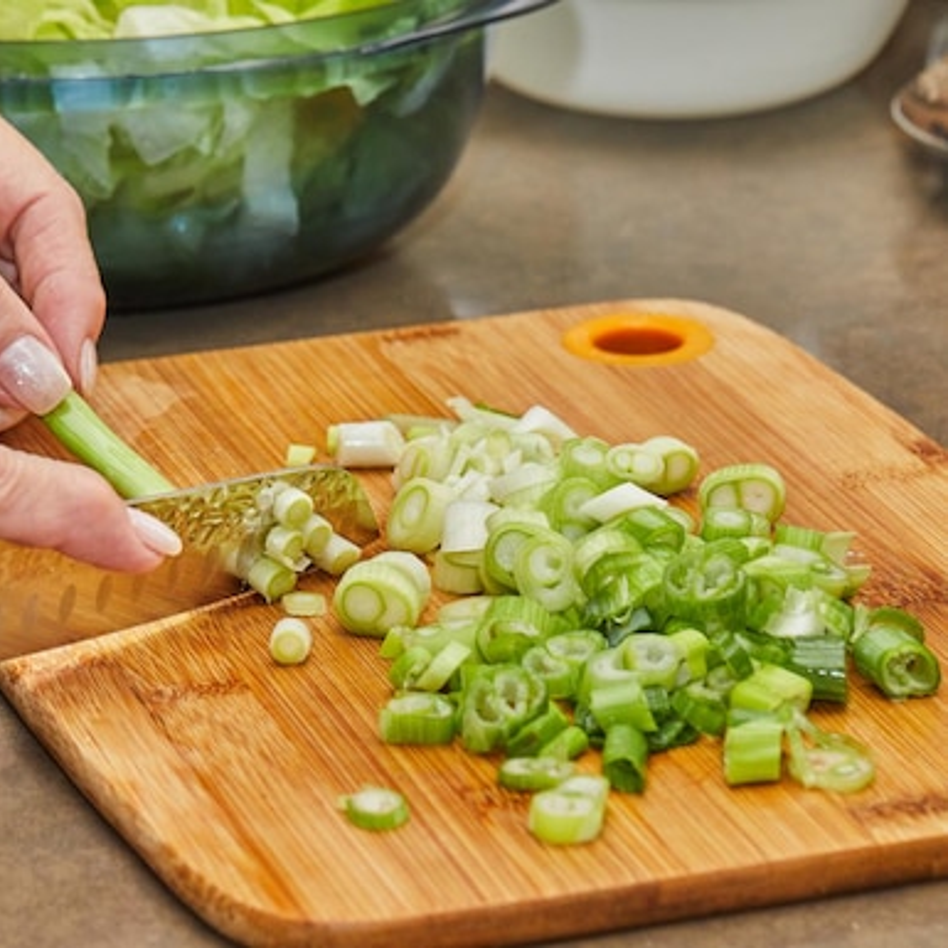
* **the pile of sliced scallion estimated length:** 17.8 centimeters
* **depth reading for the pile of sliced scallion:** 94.9 centimeters
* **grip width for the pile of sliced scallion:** 11.3 centimeters
